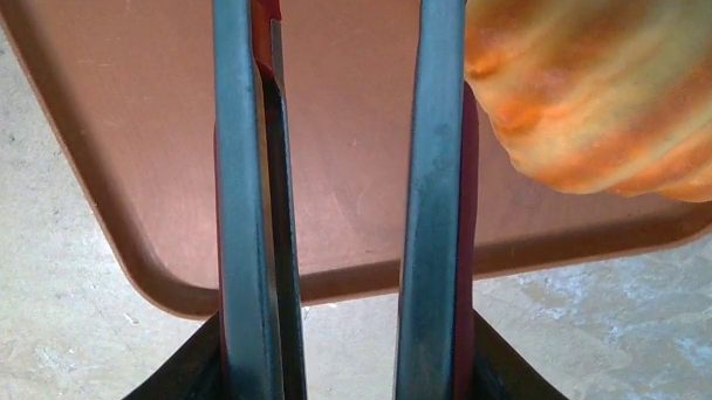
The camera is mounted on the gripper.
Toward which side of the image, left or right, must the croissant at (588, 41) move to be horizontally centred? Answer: left
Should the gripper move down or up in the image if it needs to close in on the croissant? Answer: up
